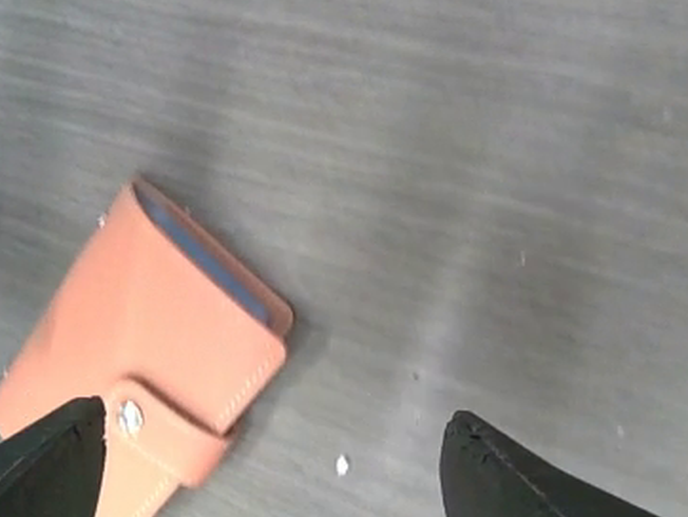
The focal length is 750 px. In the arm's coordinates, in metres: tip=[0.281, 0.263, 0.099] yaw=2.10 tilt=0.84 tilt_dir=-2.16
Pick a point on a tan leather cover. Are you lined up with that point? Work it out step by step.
Tan leather cover: at (141, 329)
Going straight down, the gripper lands at: (392, 361)
Gap right in the image ~ -0.075 m
Gap up in the image ~ 0.007 m
Image right, in the arm's axes = (cos(yaw), sin(yaw)) = (cos(2.10), sin(2.10)) = (-0.505, 0.863)
Image up, in the arm's axes = (-sin(yaw), cos(yaw)) = (-0.863, -0.505)
Move = gap right * image right + gap up * image up = -0.075 * (-0.505, 0.863) + 0.007 * (-0.863, -0.505) = (0.032, -0.068) m
New position = tip + move = (0.281, 0.263) + (0.032, -0.068) = (0.313, 0.195) m
Length of the move = sqrt(0.032**2 + (-0.068)**2) = 0.075 m
Lined up (within 0.02 m)? 0.075 >= 0.02, so no
